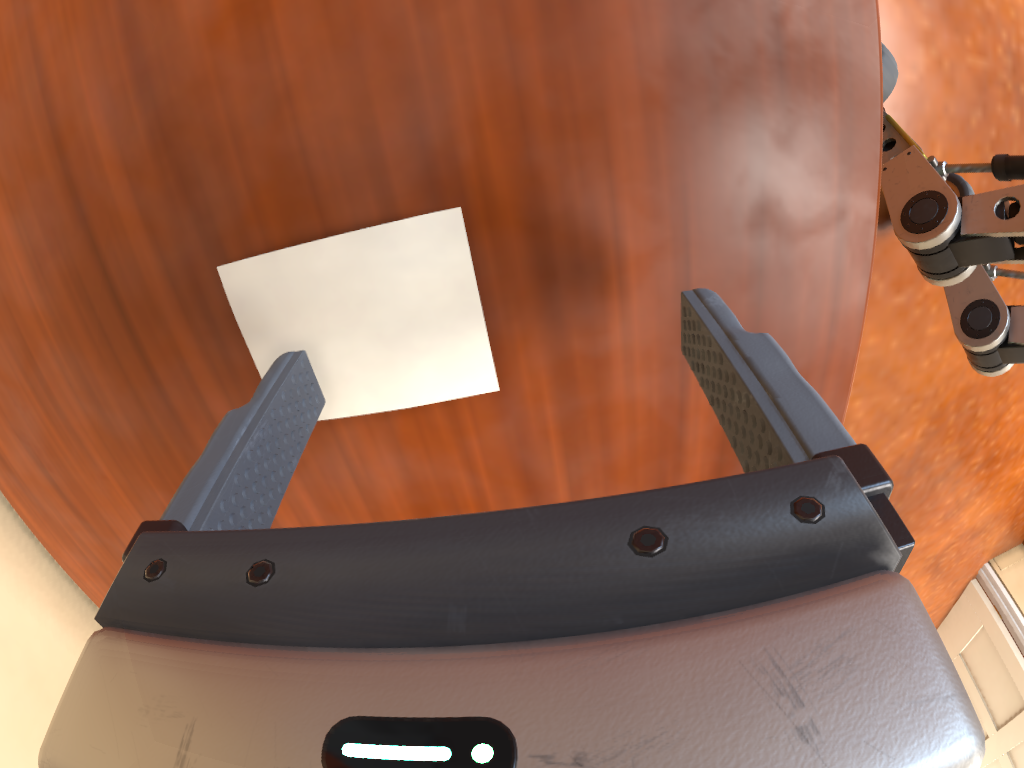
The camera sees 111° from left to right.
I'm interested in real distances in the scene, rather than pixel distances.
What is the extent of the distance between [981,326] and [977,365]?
0.08 metres

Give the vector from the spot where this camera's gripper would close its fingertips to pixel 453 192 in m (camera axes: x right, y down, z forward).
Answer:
(-0.012, -0.049, 0.005)

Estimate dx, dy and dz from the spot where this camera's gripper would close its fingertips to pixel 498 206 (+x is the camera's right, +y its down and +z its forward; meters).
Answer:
(0.002, -0.045, 0.008)

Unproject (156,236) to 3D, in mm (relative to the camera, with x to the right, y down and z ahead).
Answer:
(-128, -53, 156)

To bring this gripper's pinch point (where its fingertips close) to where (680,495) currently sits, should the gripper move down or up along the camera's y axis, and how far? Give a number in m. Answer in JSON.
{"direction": "down", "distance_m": 0.024}

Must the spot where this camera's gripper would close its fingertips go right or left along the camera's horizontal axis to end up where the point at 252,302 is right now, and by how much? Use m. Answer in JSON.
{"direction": "left", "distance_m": 0.086}

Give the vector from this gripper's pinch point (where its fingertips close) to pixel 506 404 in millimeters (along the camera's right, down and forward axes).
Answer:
(4, 18, 48)

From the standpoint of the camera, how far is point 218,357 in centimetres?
18.4

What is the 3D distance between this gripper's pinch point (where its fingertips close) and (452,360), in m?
0.04

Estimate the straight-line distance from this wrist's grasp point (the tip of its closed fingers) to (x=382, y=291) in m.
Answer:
0.05

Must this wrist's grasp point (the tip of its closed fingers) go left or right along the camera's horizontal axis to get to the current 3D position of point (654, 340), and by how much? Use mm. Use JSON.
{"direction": "right", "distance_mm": 58}

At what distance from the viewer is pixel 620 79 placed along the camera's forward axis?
5.46 inches

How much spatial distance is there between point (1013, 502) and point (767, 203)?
2.63 m

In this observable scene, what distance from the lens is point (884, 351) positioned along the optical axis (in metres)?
1.11

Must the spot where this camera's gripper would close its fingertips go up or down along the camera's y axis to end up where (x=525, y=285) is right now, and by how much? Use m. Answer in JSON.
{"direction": "up", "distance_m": 0.023}

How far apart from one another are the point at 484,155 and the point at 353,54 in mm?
52

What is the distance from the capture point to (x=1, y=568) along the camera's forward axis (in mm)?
221

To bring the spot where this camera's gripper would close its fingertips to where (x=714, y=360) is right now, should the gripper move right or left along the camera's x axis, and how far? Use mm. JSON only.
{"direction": "right", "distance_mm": 54}

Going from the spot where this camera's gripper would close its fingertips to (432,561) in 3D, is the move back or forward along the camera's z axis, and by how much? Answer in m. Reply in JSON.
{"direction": "back", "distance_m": 0.091}

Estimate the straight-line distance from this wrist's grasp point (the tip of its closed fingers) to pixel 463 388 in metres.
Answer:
0.05
